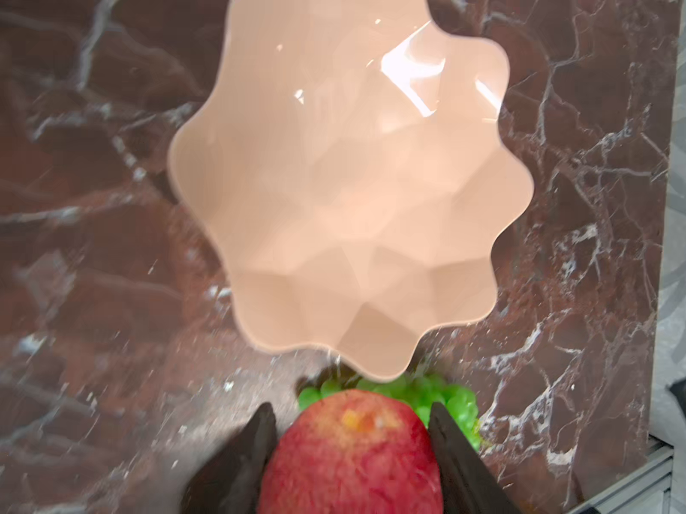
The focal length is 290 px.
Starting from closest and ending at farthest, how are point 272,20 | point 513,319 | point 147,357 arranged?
point 272,20 → point 147,357 → point 513,319

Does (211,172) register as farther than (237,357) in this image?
No

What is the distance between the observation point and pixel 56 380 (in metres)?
0.198

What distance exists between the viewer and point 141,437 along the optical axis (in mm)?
217

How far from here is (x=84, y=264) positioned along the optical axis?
0.646 ft

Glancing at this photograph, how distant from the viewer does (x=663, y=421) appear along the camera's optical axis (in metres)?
0.498

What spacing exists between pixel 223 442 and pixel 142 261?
0.485ft

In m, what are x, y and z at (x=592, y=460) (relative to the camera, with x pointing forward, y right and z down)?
(0.414, 0.372, 0.284)

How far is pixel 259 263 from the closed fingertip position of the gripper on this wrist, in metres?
0.126

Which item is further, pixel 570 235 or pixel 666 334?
pixel 666 334

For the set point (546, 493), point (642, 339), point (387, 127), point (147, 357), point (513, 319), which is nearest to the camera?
point (147, 357)

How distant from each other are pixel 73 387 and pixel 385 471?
23.6 cm

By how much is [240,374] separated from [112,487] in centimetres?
10.9

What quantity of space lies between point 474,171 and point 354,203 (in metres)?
0.108

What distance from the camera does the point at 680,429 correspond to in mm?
483

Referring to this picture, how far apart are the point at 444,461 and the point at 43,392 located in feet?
0.838

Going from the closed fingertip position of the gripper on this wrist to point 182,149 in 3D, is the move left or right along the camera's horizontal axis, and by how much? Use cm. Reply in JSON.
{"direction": "left", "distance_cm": 8.6}

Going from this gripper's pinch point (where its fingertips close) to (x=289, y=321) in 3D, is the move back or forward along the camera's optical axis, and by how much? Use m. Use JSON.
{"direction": "forward", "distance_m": 0.100}

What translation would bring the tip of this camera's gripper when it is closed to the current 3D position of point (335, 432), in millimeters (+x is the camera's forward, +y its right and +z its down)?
(-23, -6, -9)

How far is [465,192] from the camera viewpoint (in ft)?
0.831

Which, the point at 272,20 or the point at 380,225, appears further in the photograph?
the point at 380,225

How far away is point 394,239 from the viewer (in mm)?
261

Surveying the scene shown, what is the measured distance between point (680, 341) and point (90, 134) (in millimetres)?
811

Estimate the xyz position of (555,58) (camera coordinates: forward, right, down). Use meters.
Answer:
(0.319, 0.243, -0.212)

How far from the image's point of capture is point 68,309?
0.644 ft

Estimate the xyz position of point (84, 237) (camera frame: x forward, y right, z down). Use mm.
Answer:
(195, -169, -12)

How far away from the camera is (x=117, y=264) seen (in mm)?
203
